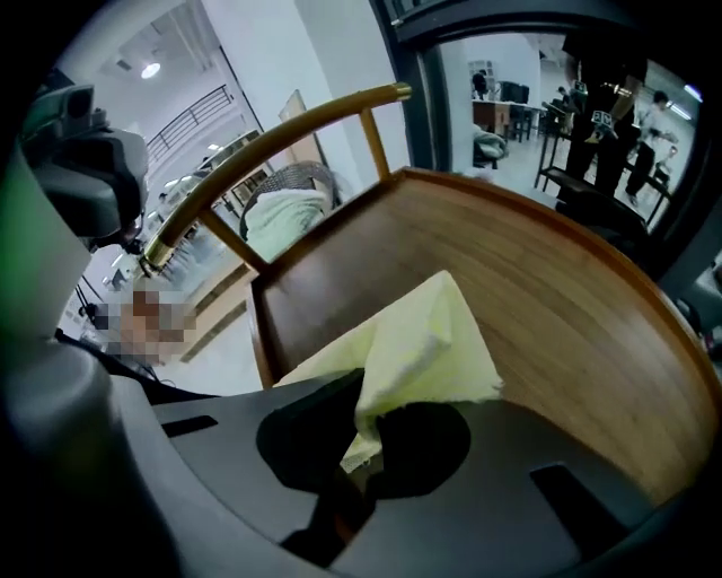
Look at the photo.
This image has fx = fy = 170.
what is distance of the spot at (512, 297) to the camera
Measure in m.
0.103 m.
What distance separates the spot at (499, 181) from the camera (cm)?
63.3 cm.
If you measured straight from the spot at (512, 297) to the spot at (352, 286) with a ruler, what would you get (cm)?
13.1 cm.
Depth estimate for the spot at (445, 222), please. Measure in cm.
16.3 cm.
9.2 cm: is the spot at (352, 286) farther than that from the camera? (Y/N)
Y.
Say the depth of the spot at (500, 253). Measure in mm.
124 mm.
